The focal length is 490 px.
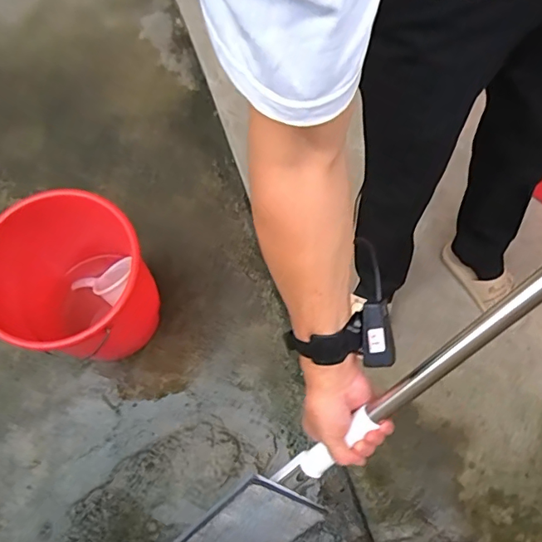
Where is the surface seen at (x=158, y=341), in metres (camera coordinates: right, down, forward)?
(-0.310, 0.198, 1.363)

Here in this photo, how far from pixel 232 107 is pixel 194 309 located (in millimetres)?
658

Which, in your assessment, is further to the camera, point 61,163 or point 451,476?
point 61,163

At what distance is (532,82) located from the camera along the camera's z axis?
66.5 centimetres

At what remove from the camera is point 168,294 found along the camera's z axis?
4.611 feet

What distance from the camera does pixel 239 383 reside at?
1.293 m

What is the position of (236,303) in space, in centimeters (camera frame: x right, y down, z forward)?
(-9.5, 9.3, 138.3)

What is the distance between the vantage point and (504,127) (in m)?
0.741

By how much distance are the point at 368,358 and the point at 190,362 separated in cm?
90.4

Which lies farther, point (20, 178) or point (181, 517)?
point (20, 178)

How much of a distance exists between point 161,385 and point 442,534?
0.780 m

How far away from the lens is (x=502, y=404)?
1119mm

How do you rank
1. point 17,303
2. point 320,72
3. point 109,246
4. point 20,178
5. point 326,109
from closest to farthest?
point 320,72, point 326,109, point 17,303, point 109,246, point 20,178

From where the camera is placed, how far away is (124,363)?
1349 millimetres

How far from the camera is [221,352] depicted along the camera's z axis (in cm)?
133.5

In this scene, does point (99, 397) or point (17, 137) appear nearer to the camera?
point (99, 397)

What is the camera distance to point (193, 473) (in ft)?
3.986

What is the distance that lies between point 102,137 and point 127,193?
25.7cm

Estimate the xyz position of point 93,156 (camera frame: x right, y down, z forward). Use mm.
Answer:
(-567, -361, 1640)

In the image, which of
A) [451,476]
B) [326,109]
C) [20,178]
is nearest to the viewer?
[326,109]

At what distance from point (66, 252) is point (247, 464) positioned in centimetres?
73.9

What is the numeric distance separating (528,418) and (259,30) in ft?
3.650

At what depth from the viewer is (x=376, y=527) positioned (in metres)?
1.034
